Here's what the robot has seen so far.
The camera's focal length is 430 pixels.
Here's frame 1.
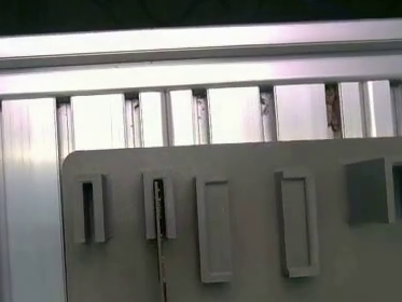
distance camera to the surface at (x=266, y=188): 24.6 cm
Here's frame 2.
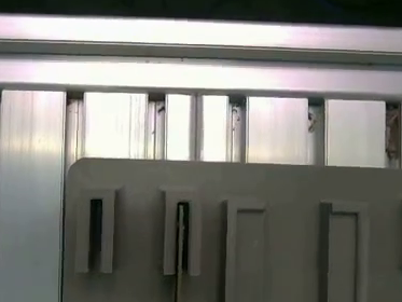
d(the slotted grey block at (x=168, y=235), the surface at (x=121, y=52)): 9.5 cm
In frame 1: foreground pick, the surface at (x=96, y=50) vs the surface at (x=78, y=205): The surface at (x=78, y=205)
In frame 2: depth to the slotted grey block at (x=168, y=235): 18.1 cm
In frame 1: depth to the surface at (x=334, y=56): 27.2 cm
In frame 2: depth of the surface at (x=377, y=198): 21.3 cm
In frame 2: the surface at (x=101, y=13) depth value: 105.5 cm
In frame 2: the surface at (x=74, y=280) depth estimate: 18.9 cm
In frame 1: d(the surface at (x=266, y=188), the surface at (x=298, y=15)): 102.6 cm
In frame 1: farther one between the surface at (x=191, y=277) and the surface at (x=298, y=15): The surface at (x=298, y=15)
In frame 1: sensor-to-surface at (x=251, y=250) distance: 24.1 cm
